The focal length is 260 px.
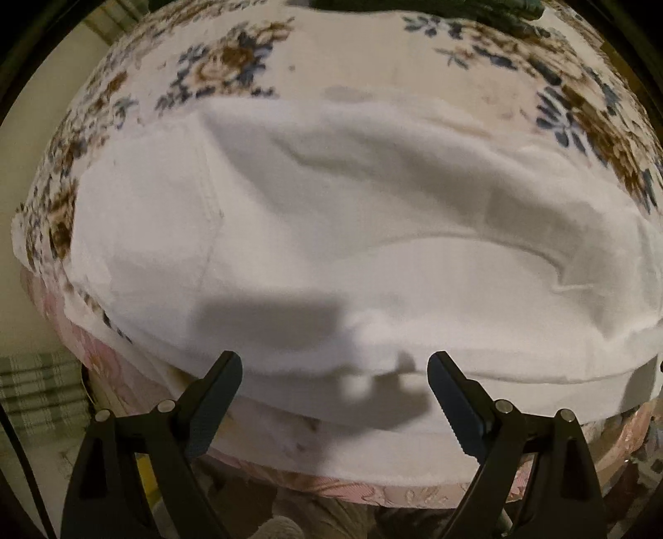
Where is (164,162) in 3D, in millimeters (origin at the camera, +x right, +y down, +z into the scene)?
(-152, -107, 174)

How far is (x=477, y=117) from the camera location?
13.6cm

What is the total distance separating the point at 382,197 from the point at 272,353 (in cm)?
12.8

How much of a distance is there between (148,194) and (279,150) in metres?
0.129

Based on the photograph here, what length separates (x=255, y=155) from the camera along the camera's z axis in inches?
6.44

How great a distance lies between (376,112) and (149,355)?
0.884 ft

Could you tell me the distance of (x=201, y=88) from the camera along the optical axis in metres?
0.178

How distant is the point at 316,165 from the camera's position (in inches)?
6.31

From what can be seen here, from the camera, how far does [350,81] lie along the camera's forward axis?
15.3 cm

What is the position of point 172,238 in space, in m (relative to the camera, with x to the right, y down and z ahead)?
(-0.126, -0.034, 0.170)

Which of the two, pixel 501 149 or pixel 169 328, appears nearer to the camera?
pixel 501 149

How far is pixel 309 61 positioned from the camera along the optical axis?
6.33 inches

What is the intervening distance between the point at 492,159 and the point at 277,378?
0.210 meters

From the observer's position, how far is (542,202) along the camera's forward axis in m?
0.128

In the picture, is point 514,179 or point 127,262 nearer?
point 514,179

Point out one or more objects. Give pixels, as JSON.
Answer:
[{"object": "floral bedspread", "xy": [232, 70]}, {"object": "white pants", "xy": [352, 248]}]

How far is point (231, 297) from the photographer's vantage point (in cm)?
16.7

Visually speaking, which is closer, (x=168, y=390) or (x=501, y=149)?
(x=501, y=149)
